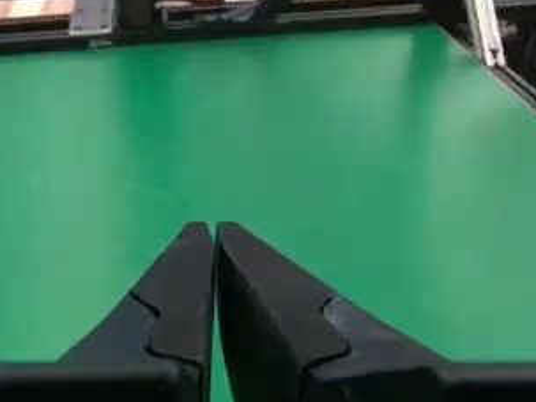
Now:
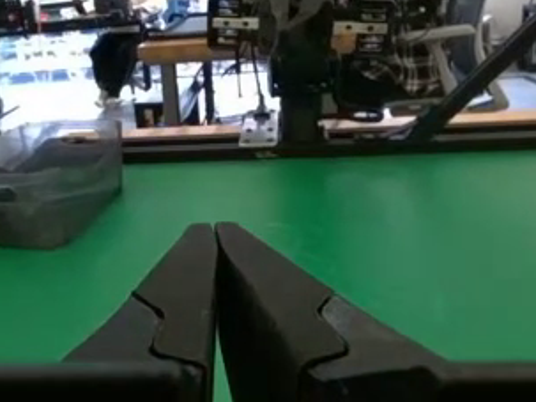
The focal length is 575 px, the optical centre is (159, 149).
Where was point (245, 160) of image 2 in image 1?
[77, 51]
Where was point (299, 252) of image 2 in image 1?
[138, 180]
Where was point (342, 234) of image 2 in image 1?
[182, 151]
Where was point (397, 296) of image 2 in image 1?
hidden
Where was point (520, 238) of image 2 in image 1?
[354, 145]
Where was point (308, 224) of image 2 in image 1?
[147, 139]
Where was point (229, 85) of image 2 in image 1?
out of view
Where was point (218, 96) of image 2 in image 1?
out of view
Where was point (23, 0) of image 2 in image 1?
out of view
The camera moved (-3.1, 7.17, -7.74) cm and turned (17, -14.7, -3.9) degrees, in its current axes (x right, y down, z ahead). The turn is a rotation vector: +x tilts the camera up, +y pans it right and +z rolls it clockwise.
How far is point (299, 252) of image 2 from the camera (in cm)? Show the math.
Match in image 1: (138, 180)
Lens distortion: small
Corrected for the turn = (138, 180) rotated by (-17, 14.7, 3.9) degrees = (284, 367)
Parallax in y = 367 - 252 = 115 px
Pixels from centre = 367 - 149 = 218 px
Depth = (focal length * move down - pixels from centre * move ahead) / parallax = (575 * 7.17 - 218 * (-7.74)) / 115 = (4122.75 - (-1687.32)) / 115 = 5810.07 / 115 = 50.5 cm
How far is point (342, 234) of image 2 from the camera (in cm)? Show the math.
Match in image 1: (182, 151)
Lens distortion: small
Corrected for the turn = (182, 151) rotated by (-17, 14.7, 3.9) degrees = (334, 339)
Parallax in y = 339 - 234 = 105 px
Pixels from centre = 339 - 149 = 190 px
Depth = (focal length * move down - pixels from centre * move ahead) / parallax = (575 * 7.17 - 190 * (-7.74)) / 105 = (4122.75 - (-1470.6)) / 105 = 5593.35 / 105 = 53.3 cm
